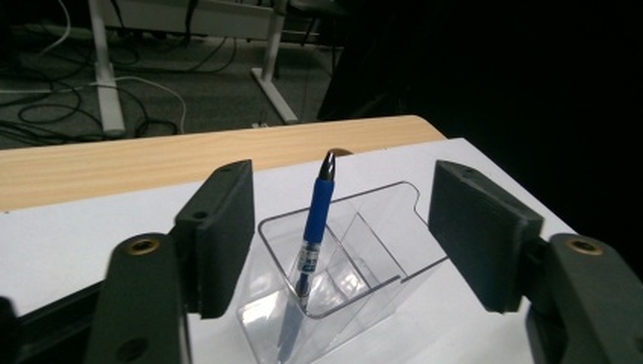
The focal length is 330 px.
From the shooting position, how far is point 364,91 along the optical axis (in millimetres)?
1400

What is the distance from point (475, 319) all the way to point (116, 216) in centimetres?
33.0

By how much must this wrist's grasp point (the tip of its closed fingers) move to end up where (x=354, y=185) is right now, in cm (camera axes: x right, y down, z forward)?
(2.9, -0.1, 27.7)

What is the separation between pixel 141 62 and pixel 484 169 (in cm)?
161.5

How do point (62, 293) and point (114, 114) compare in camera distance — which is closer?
point (62, 293)

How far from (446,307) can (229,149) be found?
28.9cm

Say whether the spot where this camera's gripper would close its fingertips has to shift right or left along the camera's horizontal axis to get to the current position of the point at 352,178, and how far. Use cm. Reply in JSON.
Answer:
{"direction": "right", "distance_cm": 2.8}

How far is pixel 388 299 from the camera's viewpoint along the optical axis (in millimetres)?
215

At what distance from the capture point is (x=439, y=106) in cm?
118.5

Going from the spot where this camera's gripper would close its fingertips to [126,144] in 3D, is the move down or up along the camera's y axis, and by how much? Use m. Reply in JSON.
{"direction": "up", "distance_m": 0.046}

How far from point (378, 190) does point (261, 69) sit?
1748 mm

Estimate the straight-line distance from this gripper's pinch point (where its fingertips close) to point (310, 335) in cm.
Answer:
10.2

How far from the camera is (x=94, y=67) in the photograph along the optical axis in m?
1.414

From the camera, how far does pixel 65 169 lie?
307 millimetres

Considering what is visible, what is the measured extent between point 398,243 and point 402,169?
190 millimetres

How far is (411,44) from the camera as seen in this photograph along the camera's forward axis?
1207 millimetres

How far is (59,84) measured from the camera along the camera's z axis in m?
1.271

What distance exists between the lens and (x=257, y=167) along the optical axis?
387 mm

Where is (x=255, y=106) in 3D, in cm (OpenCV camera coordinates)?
(-31.1, -35.8, 157.8)

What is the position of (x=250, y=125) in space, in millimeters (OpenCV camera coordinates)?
(-308, -250, 1461)

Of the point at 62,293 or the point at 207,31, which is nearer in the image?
the point at 62,293

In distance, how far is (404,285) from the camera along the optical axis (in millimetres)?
206

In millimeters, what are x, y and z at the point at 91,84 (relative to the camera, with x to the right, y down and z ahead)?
(-907, -386, 1291)

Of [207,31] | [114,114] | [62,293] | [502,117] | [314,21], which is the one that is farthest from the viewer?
[314,21]

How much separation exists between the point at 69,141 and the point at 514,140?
139.7cm

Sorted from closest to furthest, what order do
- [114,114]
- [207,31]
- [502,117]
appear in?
[502,117]
[114,114]
[207,31]
